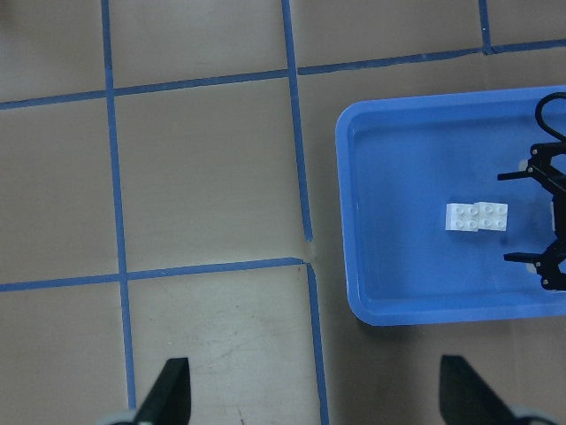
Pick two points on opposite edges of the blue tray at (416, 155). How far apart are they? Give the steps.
Actual size ≈ 26.4 cm
Opposite edges: (449, 95), (463, 321)
Apparent size = √((463 - 449)² + (321 - 95)²) = 226 px
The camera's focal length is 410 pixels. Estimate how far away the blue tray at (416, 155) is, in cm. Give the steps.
Depth = focal length × actual size / apparent size = 410 × 26.4 / 226 = 47.9 cm
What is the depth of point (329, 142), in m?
0.52
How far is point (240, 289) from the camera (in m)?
0.52
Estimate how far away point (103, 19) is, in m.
0.54
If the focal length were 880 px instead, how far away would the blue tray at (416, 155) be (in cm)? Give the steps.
Depth = focal length × actual size / apparent size = 880 × 26.4 / 226 = 102.8 cm
